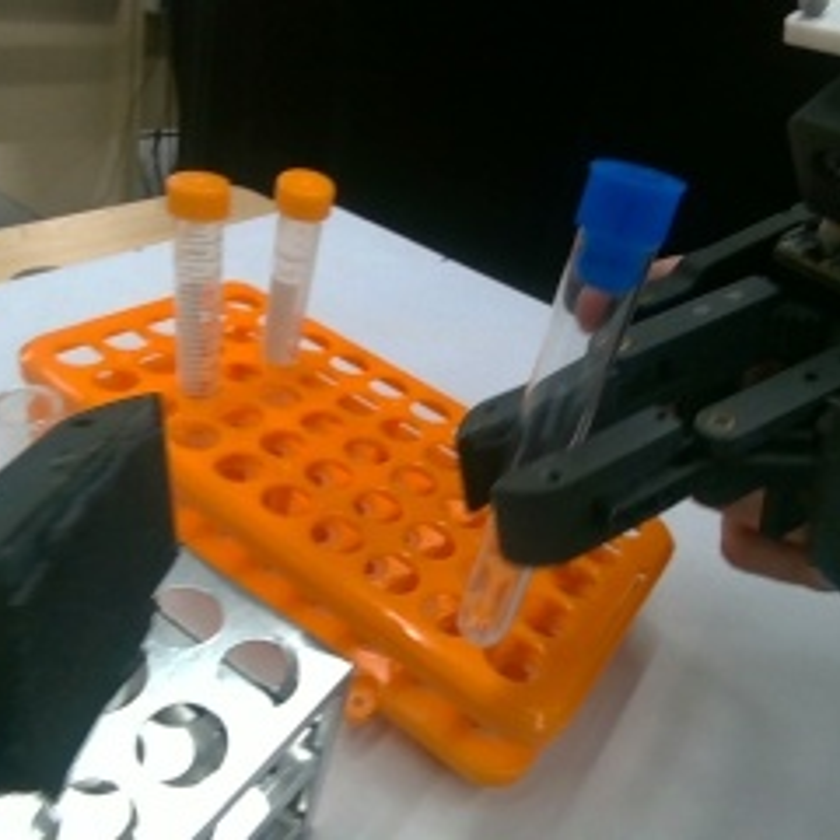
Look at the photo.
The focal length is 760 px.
The vertical direction in the picture that takes the orange plastic rack near (323, 516) to the orange cap near (302, 187) is up.
Relative to the blue cap near (631, 194), the orange cap near (302, 187) is on the left in the image.
In the photo, the orange plastic rack near (323, 516) appears, relative to the blue cap near (631, 194), more to the left.
